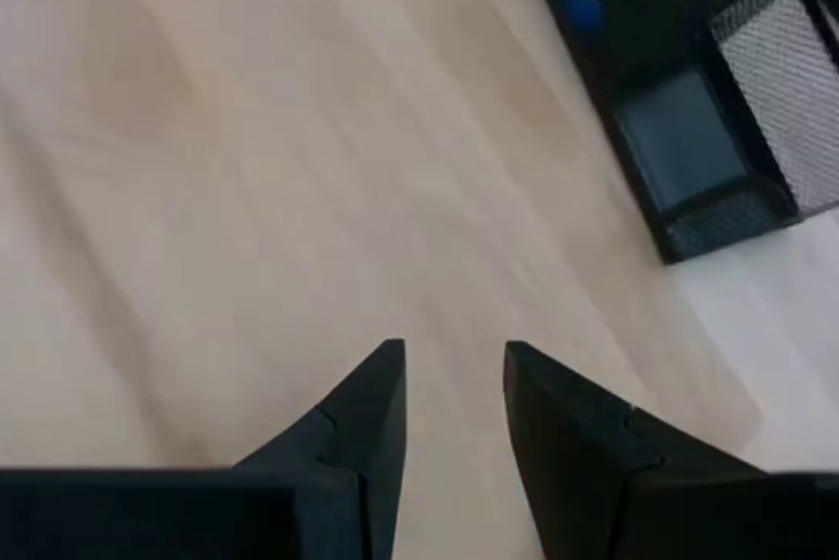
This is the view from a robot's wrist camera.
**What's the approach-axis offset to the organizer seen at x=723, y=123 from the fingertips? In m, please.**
0.184 m.

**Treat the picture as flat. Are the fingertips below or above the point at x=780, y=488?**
Above.

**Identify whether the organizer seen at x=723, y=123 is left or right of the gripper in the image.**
Right.

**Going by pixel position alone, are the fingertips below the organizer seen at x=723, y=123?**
Yes.

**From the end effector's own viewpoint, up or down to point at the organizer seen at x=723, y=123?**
Up.

